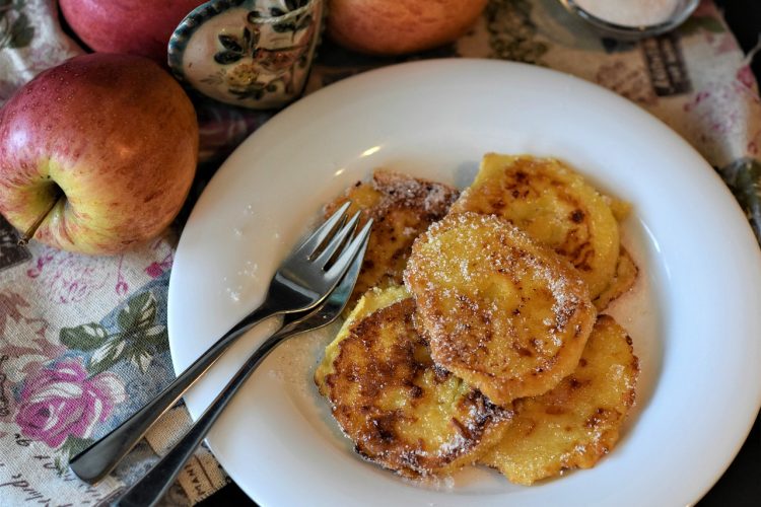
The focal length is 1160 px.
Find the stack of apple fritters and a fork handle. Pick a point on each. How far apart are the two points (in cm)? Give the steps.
Stack of apple fritters: pixel (485, 324), depth ≈ 43.5 cm
Fork handle: pixel (154, 409), depth ≈ 43.1 cm
Difference across the image ≈ 12.7 cm
Depth difference = 43.5 − 43.1 = 0.4 cm
Distance = √(difference across the image² + depth difference²) = √(12.7² + 0.4²) = 12.7 cm
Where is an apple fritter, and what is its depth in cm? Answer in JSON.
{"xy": [404, 394], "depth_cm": 43.7}
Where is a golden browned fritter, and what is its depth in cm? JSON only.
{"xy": [498, 305], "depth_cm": 43.9}
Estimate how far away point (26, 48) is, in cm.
51.9
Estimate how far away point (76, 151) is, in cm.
44.2
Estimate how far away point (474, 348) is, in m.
0.43
